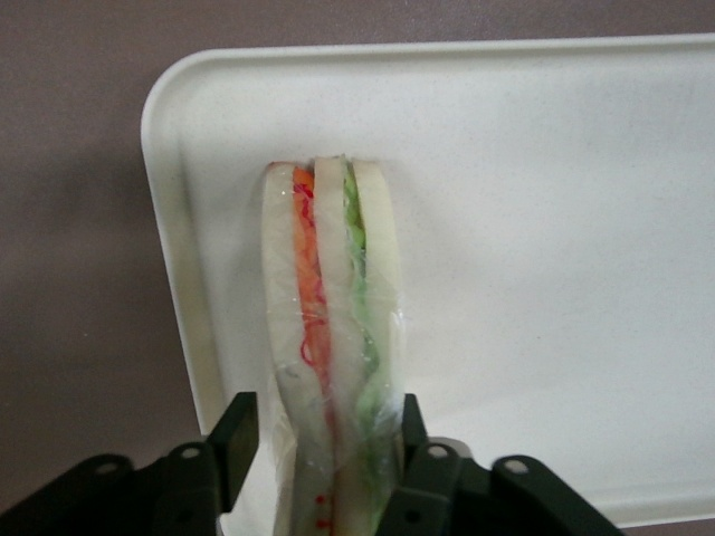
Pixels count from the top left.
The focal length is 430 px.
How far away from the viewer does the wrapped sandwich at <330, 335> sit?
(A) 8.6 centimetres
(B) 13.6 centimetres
(B) 13.6 centimetres
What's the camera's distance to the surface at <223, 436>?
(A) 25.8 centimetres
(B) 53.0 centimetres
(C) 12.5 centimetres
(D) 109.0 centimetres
(C) 12.5 centimetres
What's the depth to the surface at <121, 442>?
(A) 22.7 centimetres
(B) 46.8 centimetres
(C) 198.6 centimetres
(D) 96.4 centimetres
(A) 22.7 centimetres
